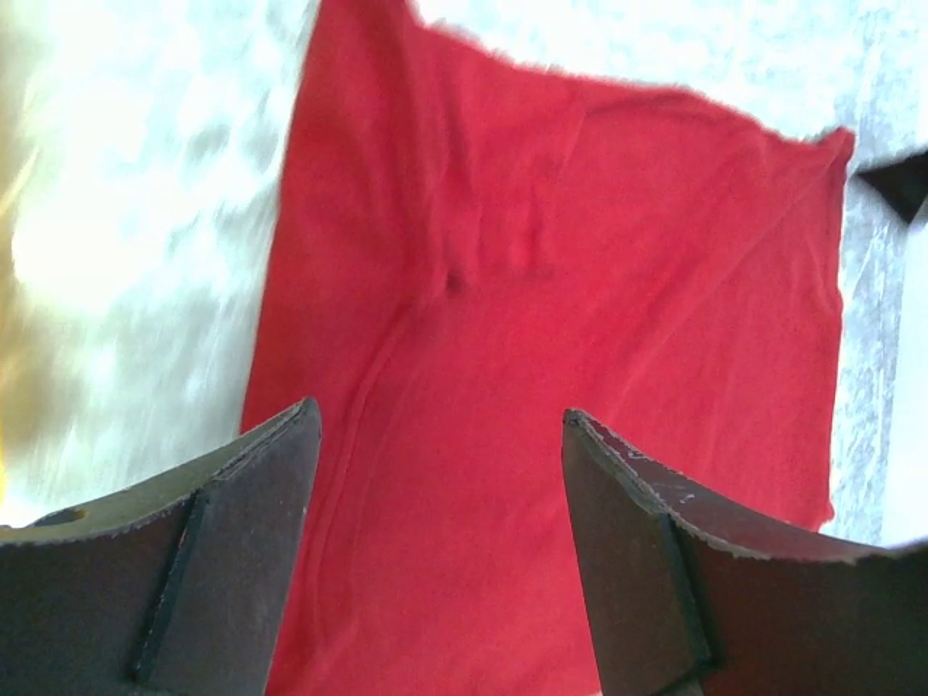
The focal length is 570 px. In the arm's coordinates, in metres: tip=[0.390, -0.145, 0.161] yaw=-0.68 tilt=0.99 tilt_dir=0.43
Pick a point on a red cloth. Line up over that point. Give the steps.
Red cloth: pixel (511, 245)
Spot straight below the gripper: (282, 378)
Error right in the image ~ 0.132 m
Error up in the image ~ 0.073 m
Image right, in the arm's axes = (cos(yaw), sin(yaw)) = (cos(-0.68), sin(-0.68)) = (0.778, -0.629)
Image up, in the arm's axes = (-sin(yaw), cos(yaw)) = (0.629, 0.778)
Move = error right * image right + error up * image up = 0.132 * (0.778, -0.629) + 0.073 * (0.629, 0.778) = (0.149, -0.026) m
Goal = tip + move = (0.390, -0.145) + (0.149, -0.026) = (0.539, -0.171) m
Length of the move = sqrt(0.149**2 + (-0.026)**2) = 0.151 m
Lined up before the move (within 0.02 m)? 0.151 >= 0.02, so no
